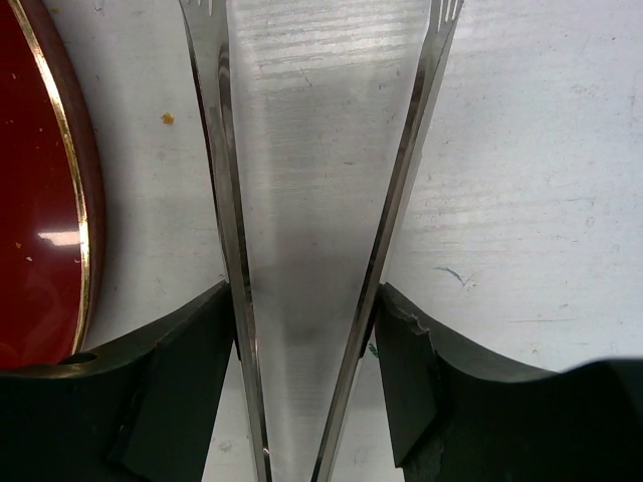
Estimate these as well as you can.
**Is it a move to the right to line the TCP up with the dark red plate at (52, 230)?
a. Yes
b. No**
b.

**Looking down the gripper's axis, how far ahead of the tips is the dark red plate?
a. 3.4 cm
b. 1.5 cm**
b.

